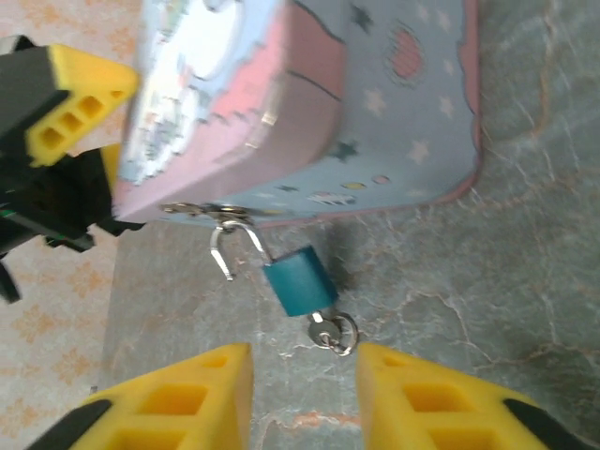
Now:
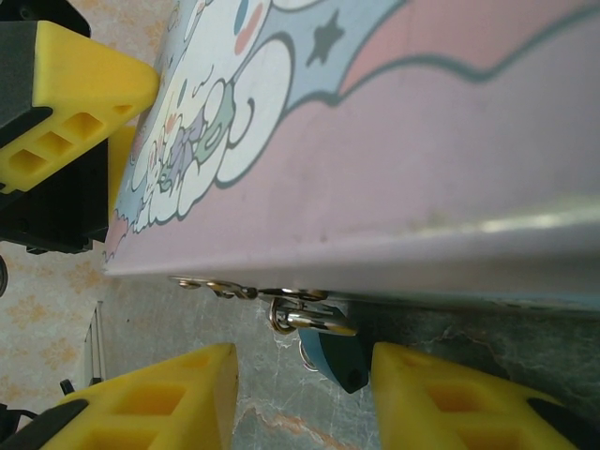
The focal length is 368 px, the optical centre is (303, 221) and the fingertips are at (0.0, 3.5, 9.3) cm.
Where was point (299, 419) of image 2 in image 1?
[315, 412]
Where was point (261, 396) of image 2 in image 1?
[278, 407]
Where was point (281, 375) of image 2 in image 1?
[291, 381]
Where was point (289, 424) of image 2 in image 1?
[307, 420]
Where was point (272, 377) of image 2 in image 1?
[284, 386]
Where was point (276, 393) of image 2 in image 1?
[290, 398]
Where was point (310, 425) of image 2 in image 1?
[325, 412]
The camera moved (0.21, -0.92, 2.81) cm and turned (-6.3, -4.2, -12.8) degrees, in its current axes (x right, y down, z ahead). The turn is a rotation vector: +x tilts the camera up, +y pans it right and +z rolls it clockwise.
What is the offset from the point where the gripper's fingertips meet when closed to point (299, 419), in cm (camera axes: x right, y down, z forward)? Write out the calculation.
Match in image 1: (315, 412)
Lens distortion: small
Without the rotation = (315, 412) rotated by (6.3, 4.2, 12.8) degrees = (304, 365)
Disparity in y = 365 - 419 = -54 px
Pixels from centre = 365 - 221 = 144 px
Depth = (focal length · move down - pixels from centre · move ahead) / disparity = (368 · (-0.92) - 144 · 2.81) / (-54) = (-338.56 - 404.64) / (-54) = -743.2 / (-54) = 13.8 cm
Right of the camera = (x - centre x) · depth / focal length = (299 - 303) · 13.8 / 368 = -0.1 cm
Down from the camera = (y - centre y) · depth / focal length = (419 - 221) · 13.8 / 368 = 7.4 cm
From the fingertips = (right, down, depth) - fingertips = (-0.1, 7.4, 13.8) - (0.0, 3.5, 9.3) = (-0.1, 3.9, 4.5) cm
Is that point where the fingertips would close? no
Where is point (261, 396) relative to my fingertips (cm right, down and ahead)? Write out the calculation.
Match in image 1: (278, 407)
Lens distortion: small
Without the rotation = (278, 407) rotated by (6.3, 4.2, 12.8) degrees = (271, 352)
Disparity in y = 352 - 396 = -44 px
Pixels from centre = 352 - 221 = 131 px
Depth = (focal length · move down - pixels from centre · move ahead) / disparity = (368 · (-0.92) - 131 · 2.81) / (-44) = (-338.56 - 368.11) / (-44) = -706.67 / (-44) = 16.1 cm
Right of the camera = (x - centre x) · depth / focal length = (261 - 303) · 16.1 / 368 = -1.8 cm
Down from the camera = (y - centre y) · depth / focal length = (396 - 221) · 16.1 / 368 = 7.7 cm
From the fingertips = (right, down, depth) - fingertips = (-1.8, 7.7, 16.1) - (0.0, 3.5, 9.3) = (-1.8, 4.2, 6.8) cm
Is that point where the fingertips would close? no
